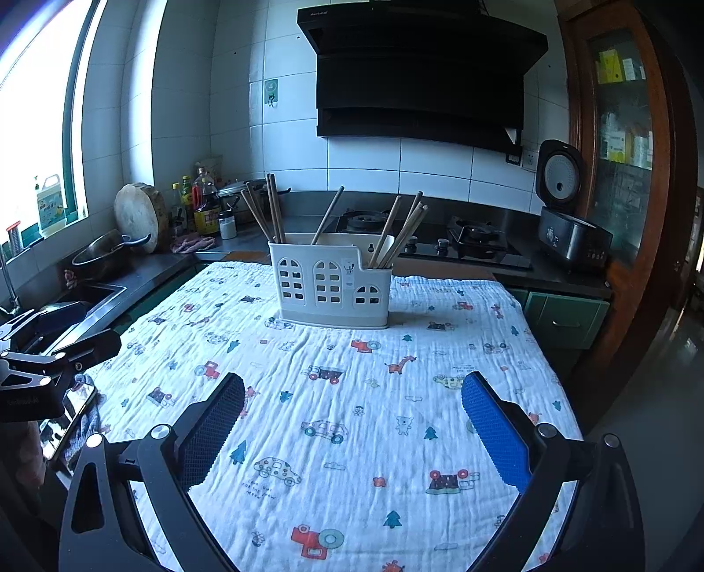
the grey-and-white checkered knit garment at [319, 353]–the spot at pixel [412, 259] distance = grey-and-white checkered knit garment not visible
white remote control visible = no
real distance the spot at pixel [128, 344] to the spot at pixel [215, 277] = 29.7 cm
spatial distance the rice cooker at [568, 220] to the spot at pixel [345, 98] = 98.4 cm
